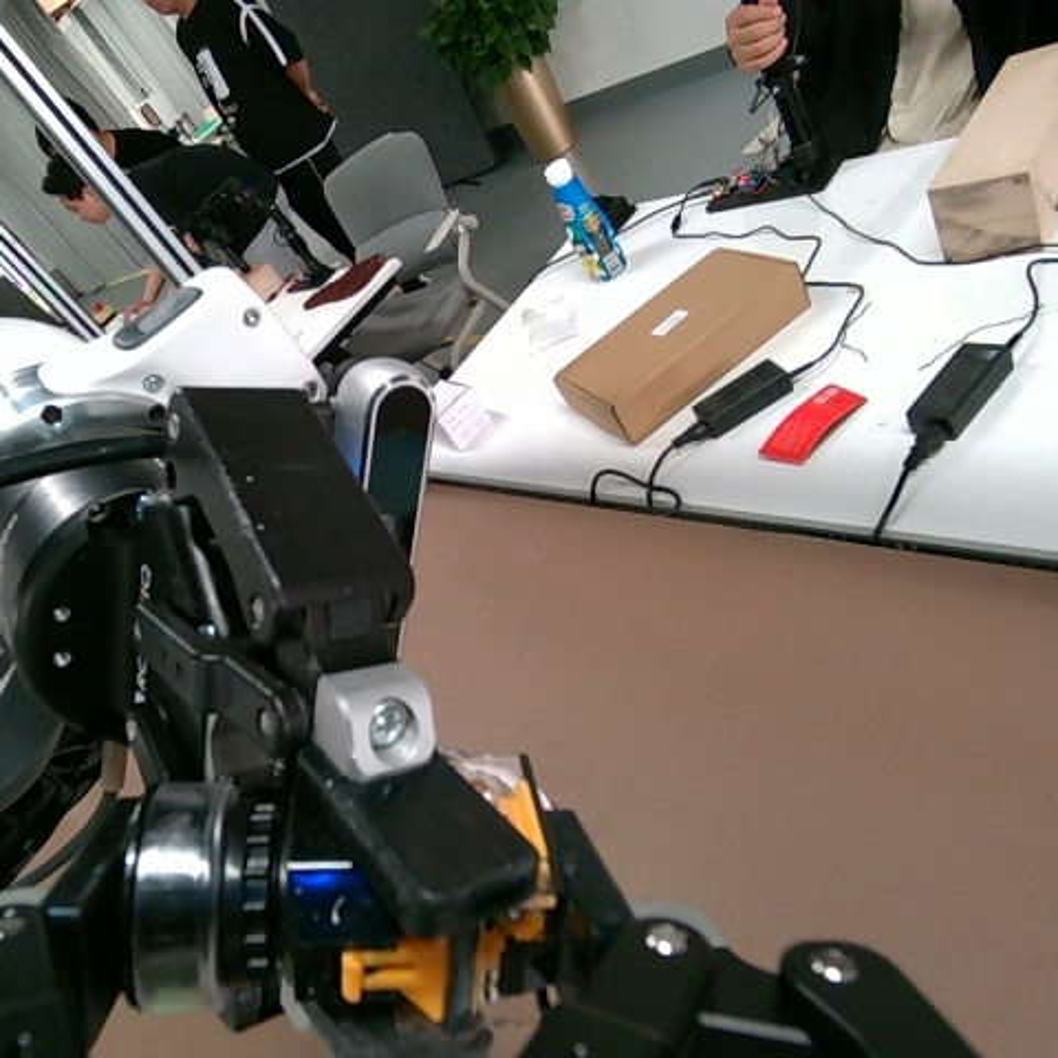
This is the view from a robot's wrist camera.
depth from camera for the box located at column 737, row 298 about 106.0 cm
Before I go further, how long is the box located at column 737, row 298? about 30.7 cm
